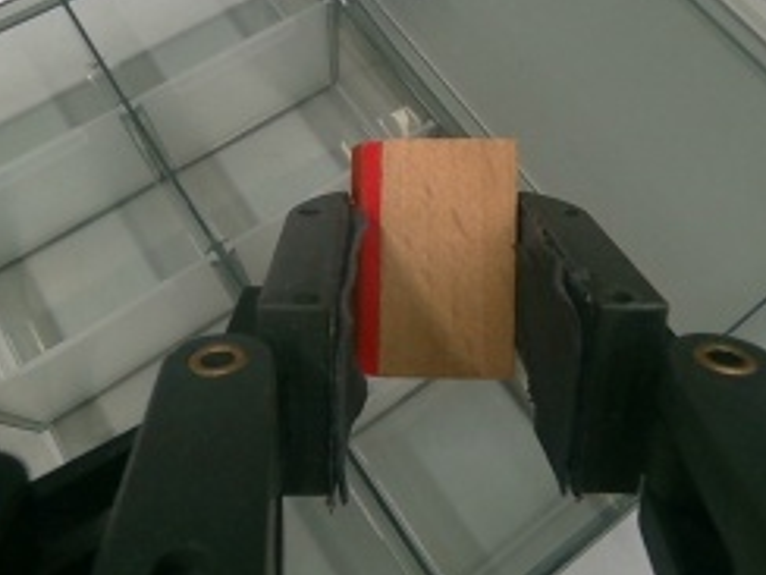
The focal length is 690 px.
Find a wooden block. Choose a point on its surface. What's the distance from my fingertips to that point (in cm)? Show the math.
Where the fingertips would meet: pixel (429, 243), depth ≈ 11.2 cm
Wooden block: pixel (434, 183), depth ≈ 8.7 cm
Ahead = object depth − fingertip depth = 8.7 − 11.2 = -2.5 cm
Right of the fingertips ≈ -0.1 cm
Down from the fingertips ≈ -0.9 cm
Straight-line distance = √(ahead² + right² + down²) = √((-2.5)² + (-0.1)² + (-0.9)²) = 2.7 cm
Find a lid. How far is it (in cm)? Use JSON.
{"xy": [591, 42], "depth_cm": 23.2}
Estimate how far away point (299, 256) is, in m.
0.083
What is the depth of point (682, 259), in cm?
20.0
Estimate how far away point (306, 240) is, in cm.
8.6
